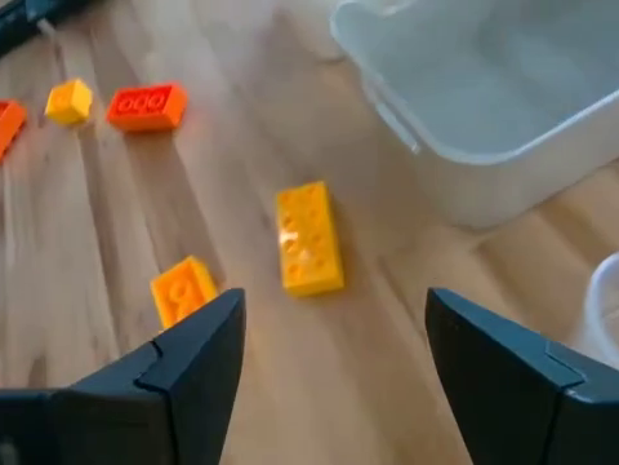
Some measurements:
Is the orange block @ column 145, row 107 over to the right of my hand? No
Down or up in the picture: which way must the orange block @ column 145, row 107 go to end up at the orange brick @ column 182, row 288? down
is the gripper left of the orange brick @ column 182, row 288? No
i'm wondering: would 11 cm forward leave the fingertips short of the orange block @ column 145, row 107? Yes
